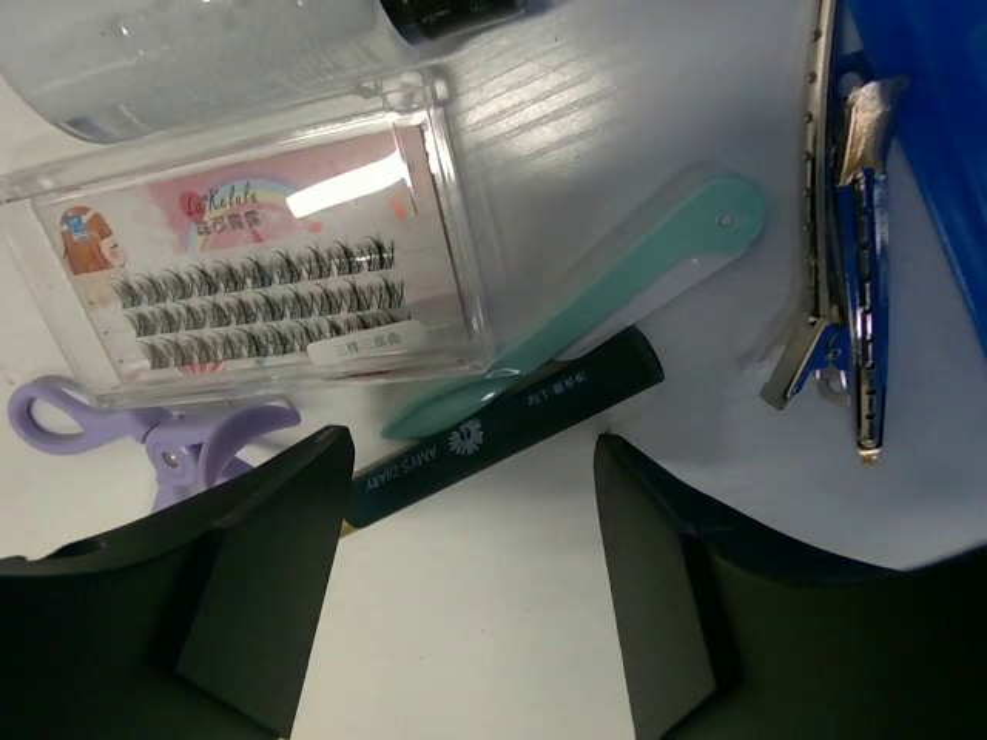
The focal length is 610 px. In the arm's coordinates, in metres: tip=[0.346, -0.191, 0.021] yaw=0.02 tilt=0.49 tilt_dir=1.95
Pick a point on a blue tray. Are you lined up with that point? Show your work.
Blue tray: at (930, 42)
Going straight down, the gripper lands at: (468, 443)
Gap right in the image ≈ 0.079 m
Gap up in the image ≈ 0.086 m
Image right, in the arm's axes = (cos(yaw), sin(yaw)) = (cos(0.02), sin(0.02)) = (1.000, 0.020)
Image up, in the arm's axes = (-sin(yaw), cos(yaw)) = (-0.020, 1.000)
Move = gap right × image right + gap up × image up = 0.079 × (1.000, 0.020) + 0.086 × (-0.020, 1.000) = (0.077, 0.088) m
Goal = tip + move = (0.346, -0.191) + (0.077, 0.088) = (0.423, -0.103) m
Distance to move = √(0.077² + 0.088²) = 0.117 m
Lined up (within 0.02 m)? 0.117 ≥ 0.02, so no
